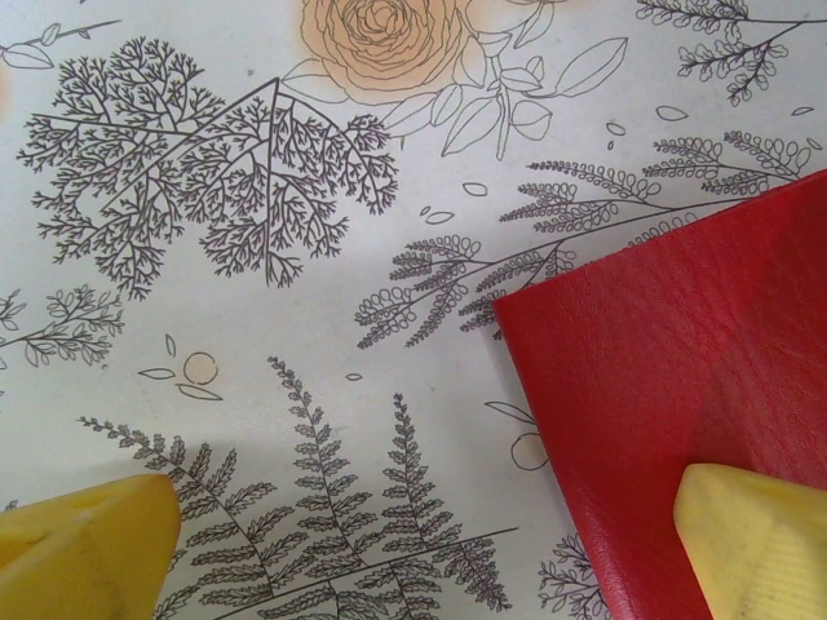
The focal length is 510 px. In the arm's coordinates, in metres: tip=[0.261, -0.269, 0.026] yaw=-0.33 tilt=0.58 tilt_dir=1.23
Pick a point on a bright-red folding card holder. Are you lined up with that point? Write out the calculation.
Bright-red folding card holder: pixel (673, 354)
Where the gripper would land: (426, 480)
Error right in the image: about 0.047 m
Error up in the image: about 0.026 m
Image right, in the arm's axes = (cos(yaw), sin(yaw)) = (cos(-0.33), sin(-0.33)) = (0.946, -0.324)
Image up, in the arm's axes = (-sin(yaw), cos(yaw)) = (0.324, 0.946)
Move = error right * image right + error up * image up = 0.047 * (0.946, -0.324) + 0.026 * (0.324, 0.946) = (0.053, 0.009) m
Target = tip + move = (0.261, -0.269) + (0.053, 0.009) = (0.314, -0.260) m
Distance to move = sqrt(0.053^2 + 0.009^2) = 0.054 m
Lined up (within 0.02 m)? 0.054 >= 0.02, so no
